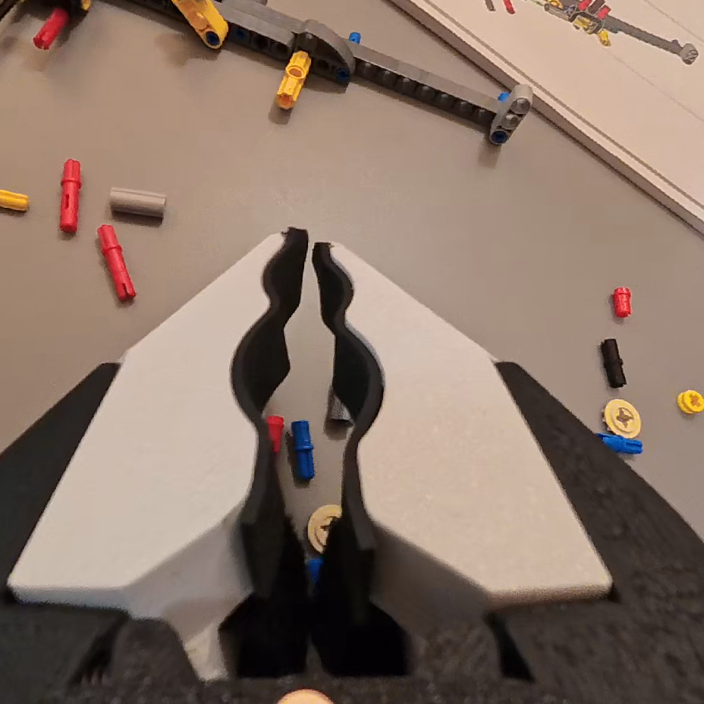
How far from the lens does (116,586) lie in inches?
2.55

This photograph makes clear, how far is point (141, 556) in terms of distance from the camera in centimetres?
6.8

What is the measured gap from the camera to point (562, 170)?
0.242 metres

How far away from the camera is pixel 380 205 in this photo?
21.1 centimetres

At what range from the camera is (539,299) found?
21.6 cm

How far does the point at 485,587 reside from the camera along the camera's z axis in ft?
0.220

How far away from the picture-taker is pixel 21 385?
0.511ft

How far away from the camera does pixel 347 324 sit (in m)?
0.104

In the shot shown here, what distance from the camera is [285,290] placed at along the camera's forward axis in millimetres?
124
